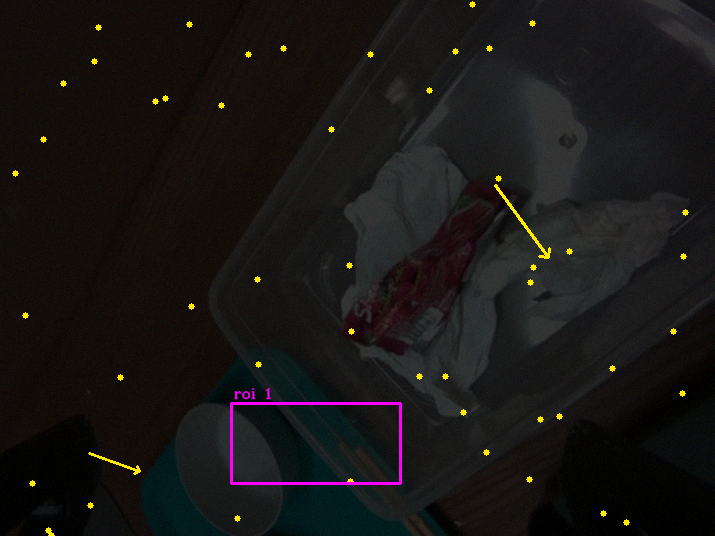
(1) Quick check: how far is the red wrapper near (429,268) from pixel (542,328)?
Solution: Roughly 8.5 centimeters
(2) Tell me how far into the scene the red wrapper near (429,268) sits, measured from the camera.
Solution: Roughly 31.0 centimeters
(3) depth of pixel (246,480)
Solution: Roughly 46.3 centimeters
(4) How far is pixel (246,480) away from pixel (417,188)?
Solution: Roughly 32.6 centimeters
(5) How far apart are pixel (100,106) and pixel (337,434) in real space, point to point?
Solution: Roughly 32.5 centimeters
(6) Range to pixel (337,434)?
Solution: Roughly 37.5 centimeters
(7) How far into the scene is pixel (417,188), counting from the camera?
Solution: Roughly 33.9 centimeters
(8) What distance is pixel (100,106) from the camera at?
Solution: Roughly 38.0 centimeters
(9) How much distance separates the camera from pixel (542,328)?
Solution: Roughly 32.1 centimeters
